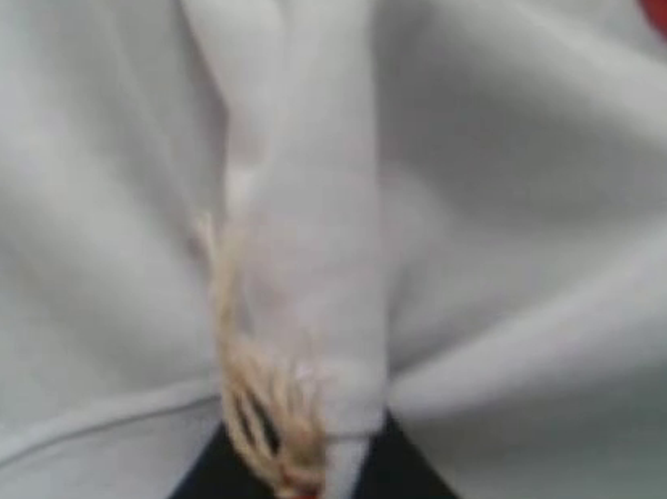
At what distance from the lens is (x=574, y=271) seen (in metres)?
0.122

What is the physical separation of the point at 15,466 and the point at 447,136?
0.268 ft

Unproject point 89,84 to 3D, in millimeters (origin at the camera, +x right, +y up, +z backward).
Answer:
(-36, 24, -115)

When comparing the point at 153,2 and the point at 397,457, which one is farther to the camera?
the point at 153,2

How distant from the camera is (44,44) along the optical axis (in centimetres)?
11.4

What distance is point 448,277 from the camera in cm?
12.0

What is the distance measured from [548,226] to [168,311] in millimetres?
59

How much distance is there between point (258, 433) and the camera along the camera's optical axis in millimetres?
97

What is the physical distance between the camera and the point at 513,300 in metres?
0.121

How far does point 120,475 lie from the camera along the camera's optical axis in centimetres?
11.9

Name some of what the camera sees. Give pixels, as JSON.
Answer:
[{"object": "beige string", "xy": [250, 401]}]

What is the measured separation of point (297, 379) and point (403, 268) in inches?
0.99

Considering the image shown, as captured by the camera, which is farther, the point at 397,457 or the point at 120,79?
the point at 120,79

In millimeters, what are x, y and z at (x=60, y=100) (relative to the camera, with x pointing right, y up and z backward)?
(-40, 22, -115)

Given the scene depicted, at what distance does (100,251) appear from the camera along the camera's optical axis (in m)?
0.116

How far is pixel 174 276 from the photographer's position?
0.118m
